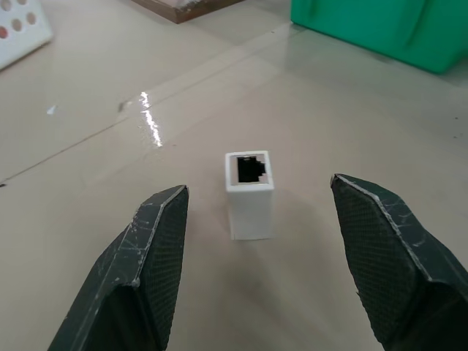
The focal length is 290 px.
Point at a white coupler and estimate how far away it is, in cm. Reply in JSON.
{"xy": [250, 193], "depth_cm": 10.1}
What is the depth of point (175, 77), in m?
0.218
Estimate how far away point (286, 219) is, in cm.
12.1
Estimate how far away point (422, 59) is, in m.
0.200
